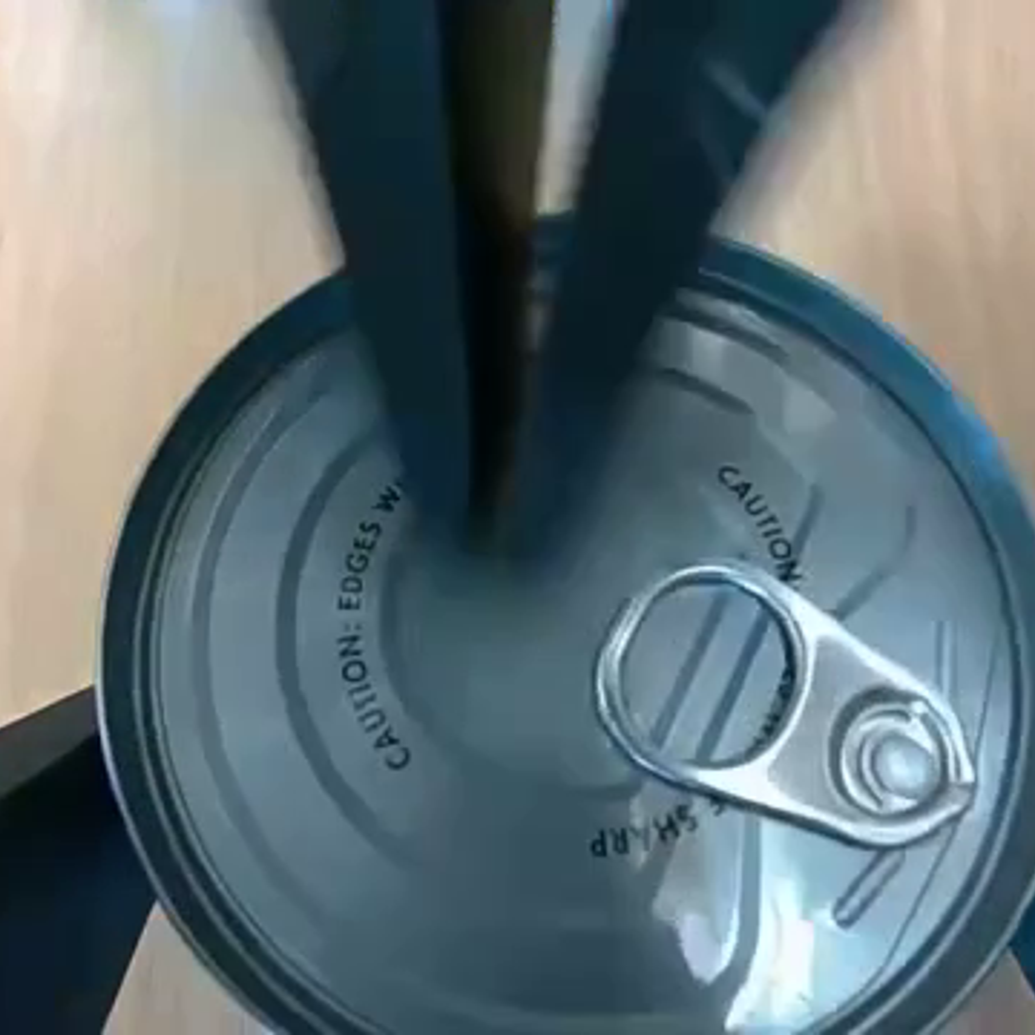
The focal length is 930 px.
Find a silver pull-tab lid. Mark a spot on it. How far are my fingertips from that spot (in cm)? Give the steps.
Where the fingertips would meet: at (563, 689), depth ≈ 11.0 cm
Silver pull-tab lid: at (861, 771), depth ≈ 7.9 cm
Ahead = object depth - fingertip depth = 7.9 - 11.0 = -3.1 cm
Right of the fingertips ≈ 2.3 cm
Down from the fingertips ≈ 0.2 cm
Total distance = √(ahead² + right² + down²) = √((-3.1)² + 2.3² + 0.2²) = 3.9 cm
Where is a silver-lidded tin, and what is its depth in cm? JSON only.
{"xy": [426, 863], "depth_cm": 7.9}
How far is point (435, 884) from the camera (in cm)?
7.9
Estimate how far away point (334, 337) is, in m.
0.089
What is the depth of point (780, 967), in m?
0.076
